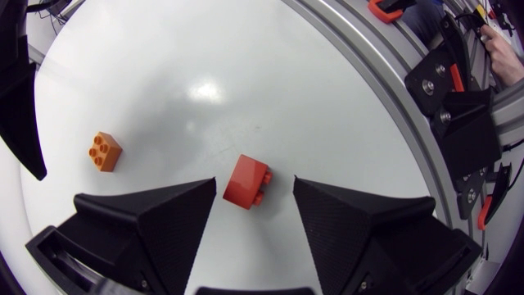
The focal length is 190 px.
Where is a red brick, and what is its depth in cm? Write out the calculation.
Position in the image: (245, 178)
Opposite edges: (230, 175), (261, 189)
Span in the image = sqrt((261 - 230)**2 + (189 - 175)**2) = 34 px
Actual span ~ 2.1 cm
Distance = focal length * actual span / span in the image = 190 * 2.1 / 34 = 11.7 cm
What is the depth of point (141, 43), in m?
0.192
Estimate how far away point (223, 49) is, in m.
0.173
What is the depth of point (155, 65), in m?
0.180
